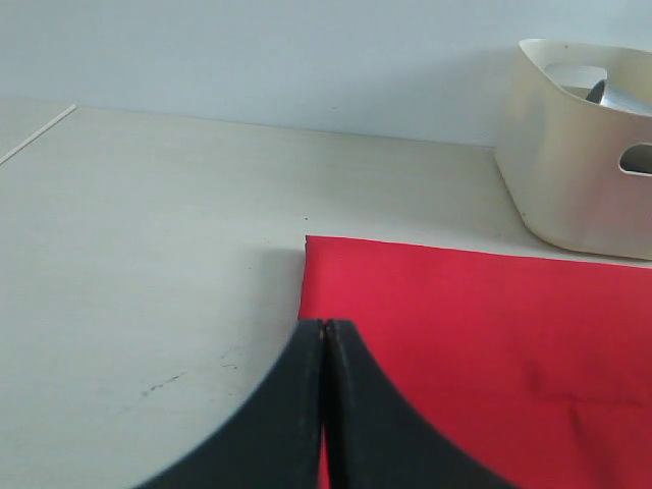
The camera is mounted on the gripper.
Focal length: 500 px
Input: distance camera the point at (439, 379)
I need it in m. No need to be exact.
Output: Looks like 0.33 m.
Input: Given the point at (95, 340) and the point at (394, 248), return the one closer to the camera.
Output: The point at (95, 340) sits closer.
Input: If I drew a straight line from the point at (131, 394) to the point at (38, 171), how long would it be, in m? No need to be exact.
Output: roughly 0.33 m
